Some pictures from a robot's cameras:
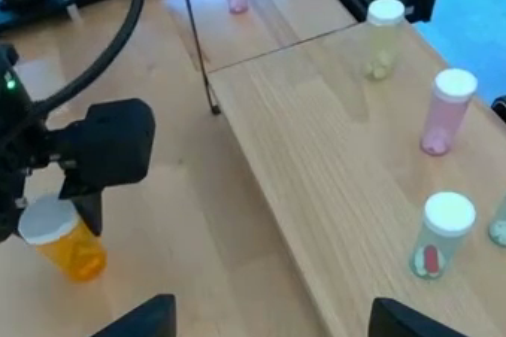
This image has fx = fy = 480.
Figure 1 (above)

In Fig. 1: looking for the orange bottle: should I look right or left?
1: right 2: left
2
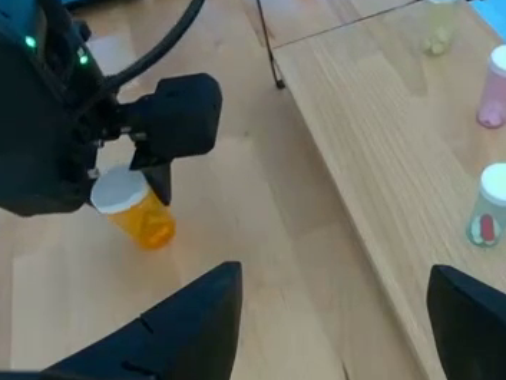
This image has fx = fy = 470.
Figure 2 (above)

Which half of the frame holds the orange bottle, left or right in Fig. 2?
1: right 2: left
2
